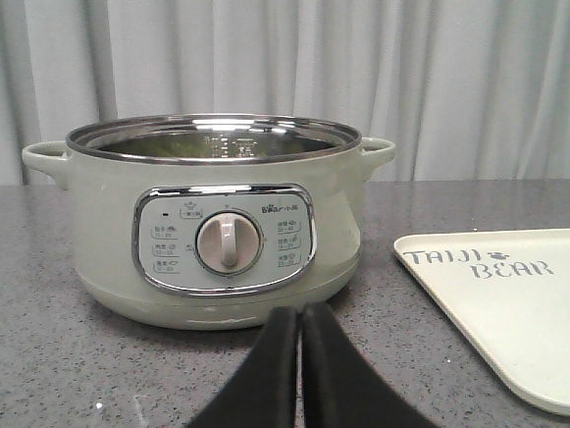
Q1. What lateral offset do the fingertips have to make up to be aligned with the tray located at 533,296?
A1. right by 205 millimeters

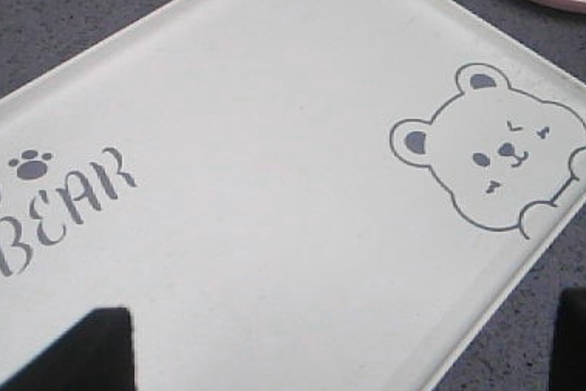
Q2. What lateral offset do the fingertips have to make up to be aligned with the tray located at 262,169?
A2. left by 38 millimeters

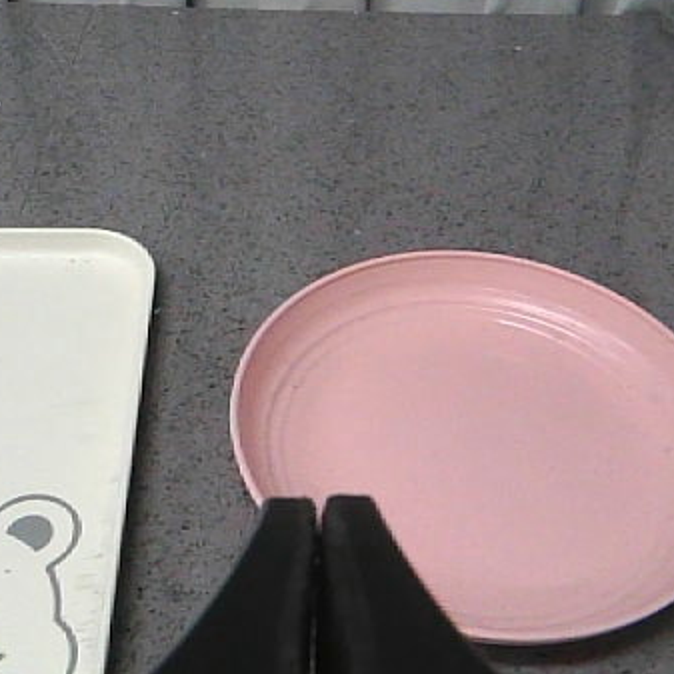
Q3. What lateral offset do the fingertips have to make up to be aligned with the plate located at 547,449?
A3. right by 94 millimeters

